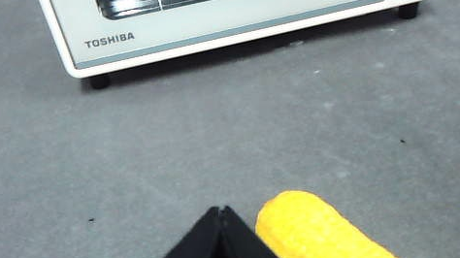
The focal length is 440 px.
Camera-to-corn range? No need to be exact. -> 205 millimetres.
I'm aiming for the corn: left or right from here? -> Right.
